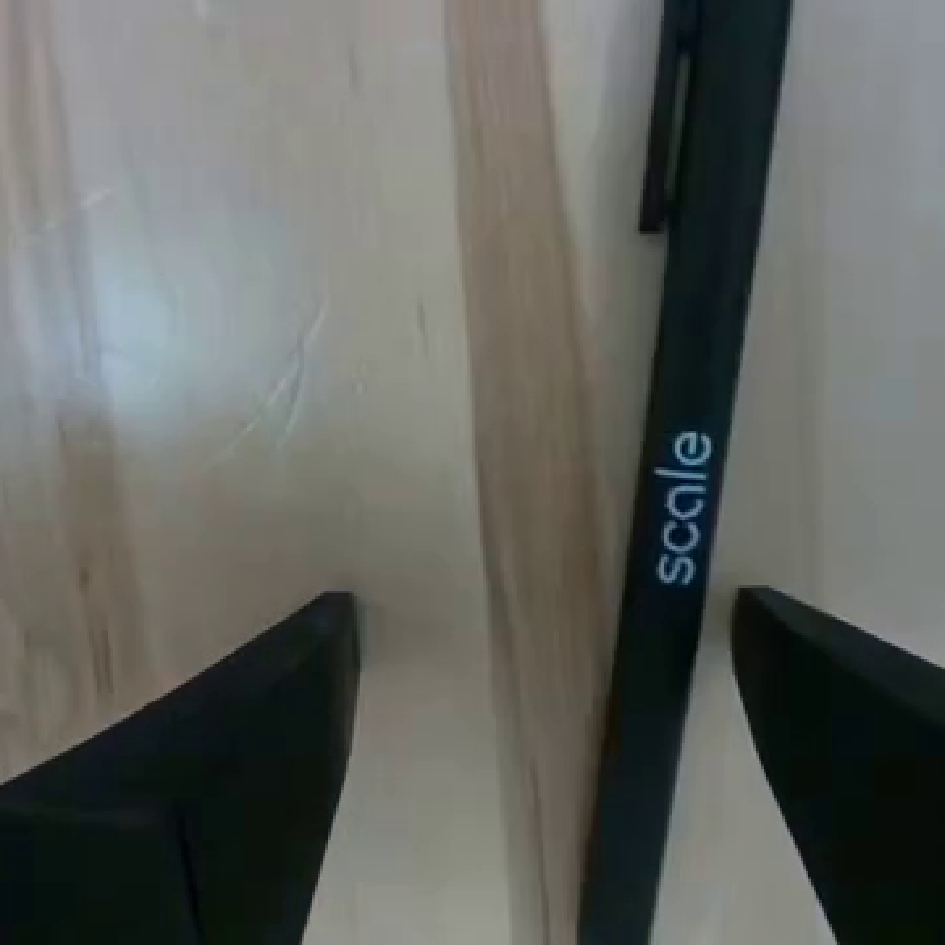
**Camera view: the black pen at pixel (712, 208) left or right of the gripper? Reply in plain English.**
The black pen at pixel (712, 208) is positioned to the gripper's right.

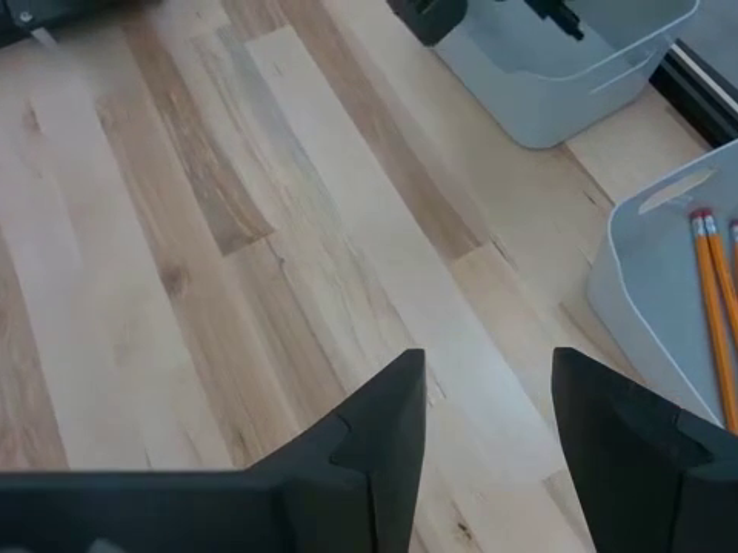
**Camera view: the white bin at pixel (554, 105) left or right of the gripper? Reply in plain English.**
The white bin at pixel (554, 105) is positioned to the gripper's right.

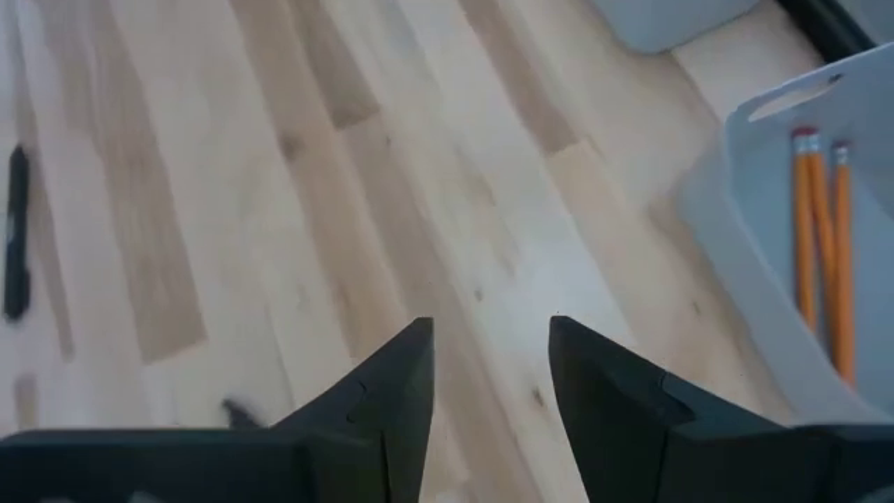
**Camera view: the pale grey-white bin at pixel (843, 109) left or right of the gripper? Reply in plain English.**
The pale grey-white bin at pixel (843, 109) is positioned to the gripper's right.

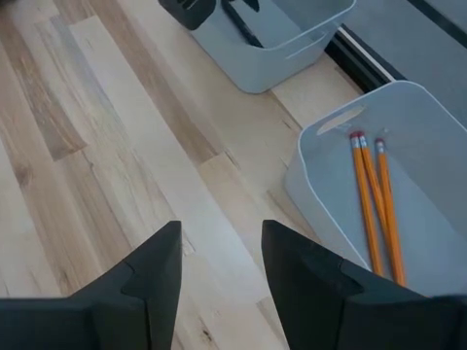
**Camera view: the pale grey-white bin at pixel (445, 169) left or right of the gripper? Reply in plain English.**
The pale grey-white bin at pixel (445, 169) is positioned to the gripper's right.

